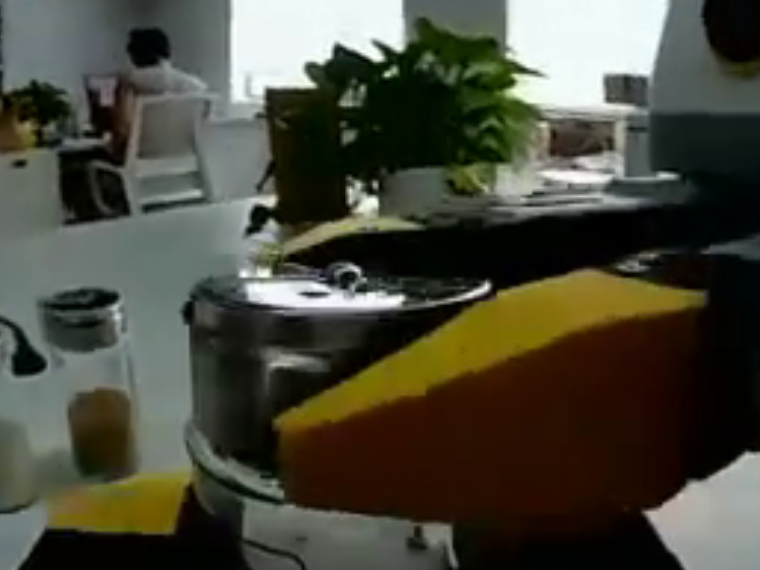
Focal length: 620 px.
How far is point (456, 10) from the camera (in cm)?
287.5
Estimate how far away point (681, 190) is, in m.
0.143
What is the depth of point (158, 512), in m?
0.088
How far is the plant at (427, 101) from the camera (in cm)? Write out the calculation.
True span ≈ 21.5 cm
Opposite edges: (410, 39), (445, 167)
Apparent span = √((445 − 410)² + (167 − 39)²) = 133 px
Depth = focal length × true span / apparent span = 620 × 21.5 / 133 = 100.2 cm
